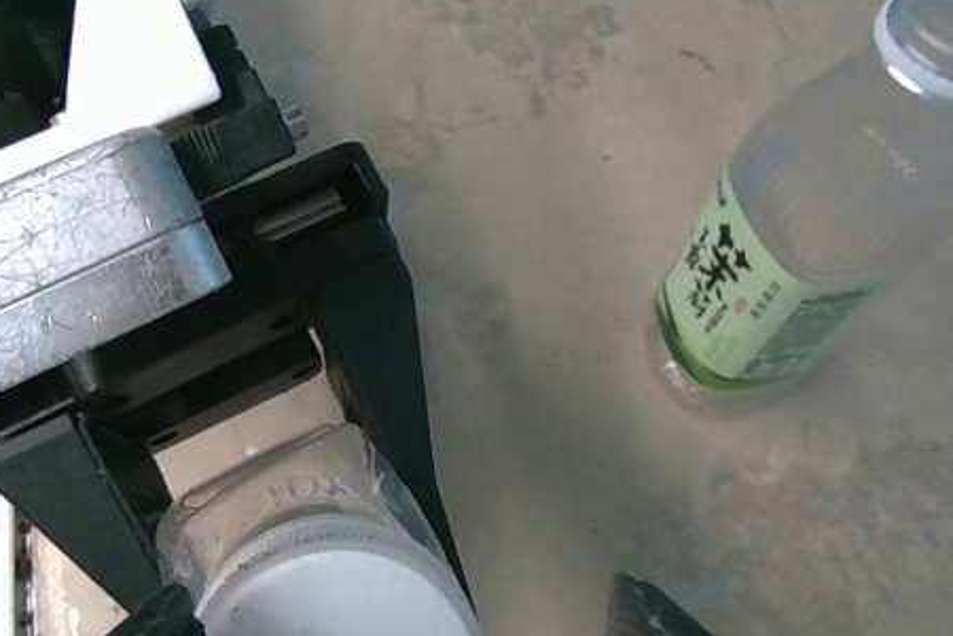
Operator: Tapping the slim bottle at x=852, y=179 on its right edge sends it which way, away from the centre or toward the centre of the image?
Robot: toward the centre
Operator: Which way should the camera pan to push the slim bottle at x=852, y=179 out of the frame as quickly as possible: right or left?
Robot: left
